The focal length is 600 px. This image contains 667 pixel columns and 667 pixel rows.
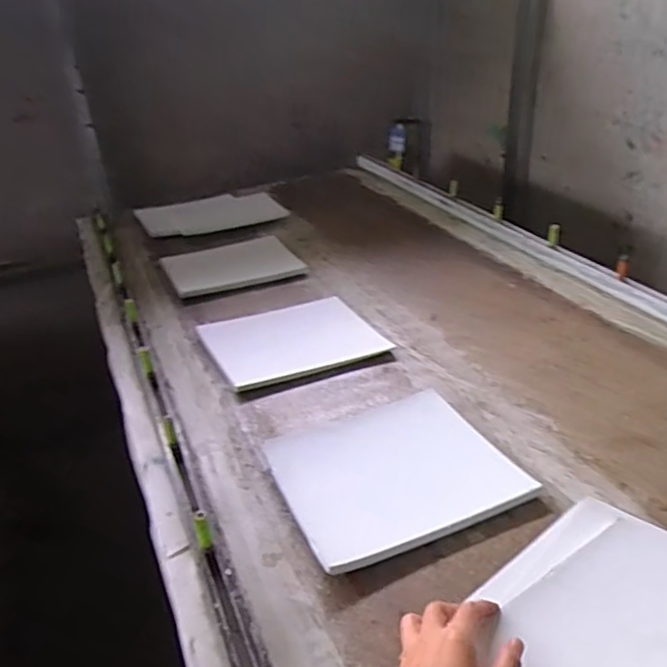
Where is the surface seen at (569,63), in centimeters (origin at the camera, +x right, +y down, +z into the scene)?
(63.3, -72.0, 168.0)

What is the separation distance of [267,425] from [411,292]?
0.513 meters

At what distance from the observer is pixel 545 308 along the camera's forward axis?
1113mm

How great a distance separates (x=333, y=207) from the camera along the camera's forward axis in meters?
1.789

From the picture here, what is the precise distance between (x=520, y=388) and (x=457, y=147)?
1910mm

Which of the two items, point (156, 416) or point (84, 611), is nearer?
point (156, 416)

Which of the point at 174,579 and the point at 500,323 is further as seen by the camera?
the point at 500,323

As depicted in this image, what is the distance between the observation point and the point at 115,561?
1.246 metres

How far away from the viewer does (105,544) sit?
1.275 meters

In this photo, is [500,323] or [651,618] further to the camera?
[500,323]

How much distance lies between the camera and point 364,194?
1.875m

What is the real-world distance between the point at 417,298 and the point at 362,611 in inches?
28.94

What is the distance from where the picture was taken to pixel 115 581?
4.075 ft

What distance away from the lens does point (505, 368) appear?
3.085 feet

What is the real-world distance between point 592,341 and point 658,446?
26.6 centimetres

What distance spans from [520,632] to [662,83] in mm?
1411

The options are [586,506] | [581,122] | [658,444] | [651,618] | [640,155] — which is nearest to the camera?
[651,618]

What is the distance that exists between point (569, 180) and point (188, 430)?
1.376 meters

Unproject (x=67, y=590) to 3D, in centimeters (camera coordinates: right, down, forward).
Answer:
(-54.6, 52.7, 119.7)

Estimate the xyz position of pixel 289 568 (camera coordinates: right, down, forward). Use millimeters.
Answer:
(-46, 251, 622)

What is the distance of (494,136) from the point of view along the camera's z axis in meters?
2.547

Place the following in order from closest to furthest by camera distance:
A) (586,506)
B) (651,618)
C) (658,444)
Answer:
(651,618) < (586,506) < (658,444)

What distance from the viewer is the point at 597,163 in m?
1.657
